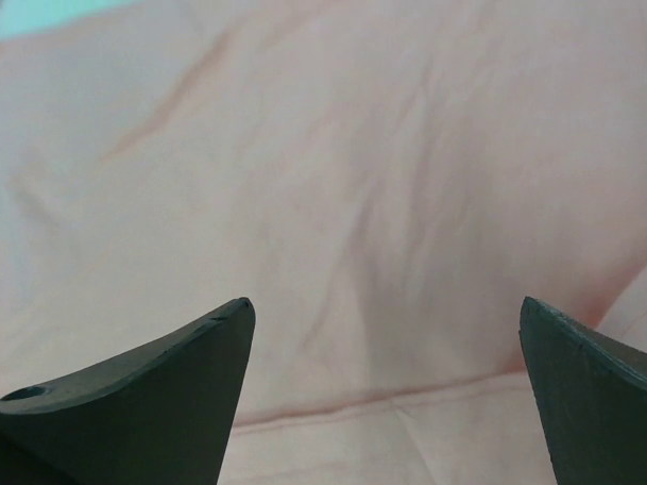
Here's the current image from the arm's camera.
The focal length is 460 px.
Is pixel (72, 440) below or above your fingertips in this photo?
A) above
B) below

B)

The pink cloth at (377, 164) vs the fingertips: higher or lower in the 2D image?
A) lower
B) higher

B)

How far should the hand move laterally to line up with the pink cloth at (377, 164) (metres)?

left by 0.005 meters

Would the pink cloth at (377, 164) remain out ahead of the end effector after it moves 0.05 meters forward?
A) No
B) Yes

B)

